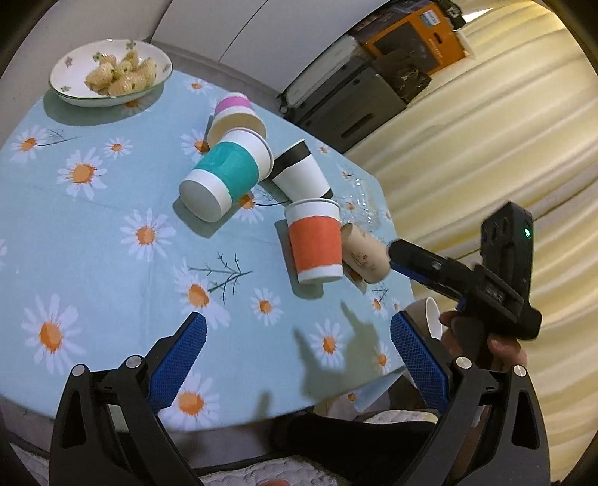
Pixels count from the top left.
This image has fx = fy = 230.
Input: distance from the teal-banded cup at <228, 172> to the orange-banded paper cup at <316, 241> in millimetres?
Output: 122
Input: Of the teal-banded cup at <228, 172> and the plain brown cup at <364, 256>, which is a longer way from the camera?
Output: plain brown cup
Input: I need to know which of the black-banded cup at <301, 170> and the spot at pixel <283, 394> is farther from the camera.
Output: black-banded cup at <301, 170>
Input: What's the z-distance of the orange-banded paper cup at <316, 241> from the camera in millimetres?
Output: 262
Input: between the spot at pixel <421, 253> and the pink-banded cup at <236, 118> which is further from camera
Output: pink-banded cup at <236, 118>
Input: From the camera, how far is the spot at pixel <397, 208> in millimetres?
Output: 1128
Input: I'd like the distance from the camera to the spot at pixel <270, 293>. Report lengths in millimetres.
Output: 256
